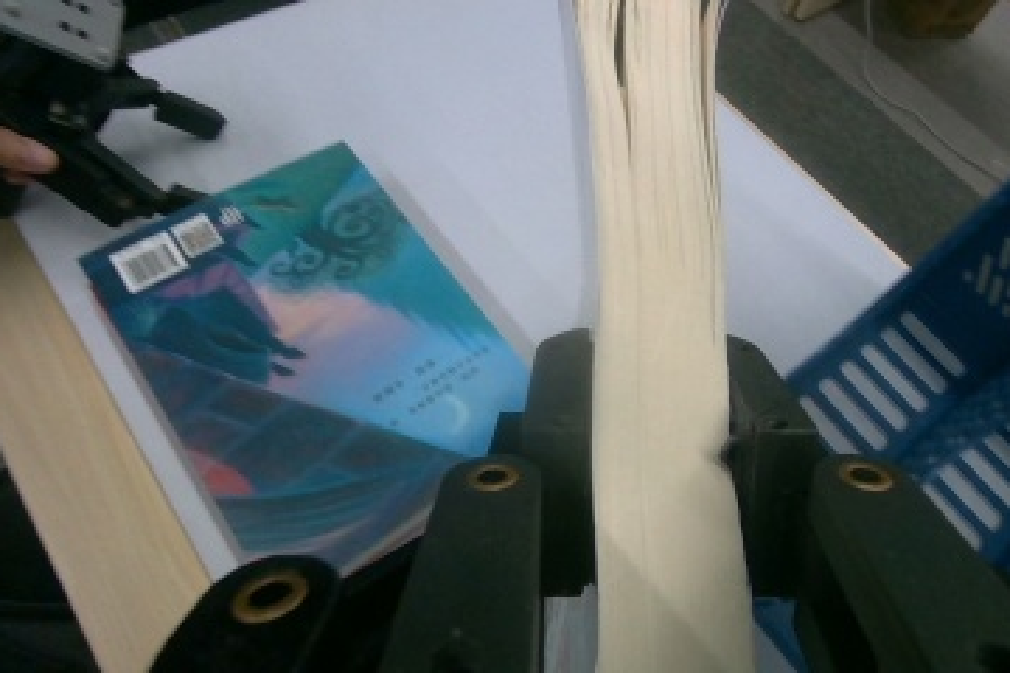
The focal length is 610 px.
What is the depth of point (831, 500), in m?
0.066
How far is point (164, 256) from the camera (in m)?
0.352
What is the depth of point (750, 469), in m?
0.077
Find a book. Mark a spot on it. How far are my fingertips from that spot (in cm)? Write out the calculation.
Where the fingertips would meet: pixel (633, 372), depth ≈ 11.2 cm
Book: pixel (332, 371), depth ≈ 33.4 cm
Forward = object depth - fingertip depth = 33.4 - 11.2 = 22.2 cm
Right of the fingertips ≈ -14.8 cm
Down from the fingertips ≈ 1.2 cm
Distance = sqrt(forward^2 + right^2 + down^2) = sqrt(22.2^2 + (-14.8)^2 + 1.2^2) = 26.7 cm
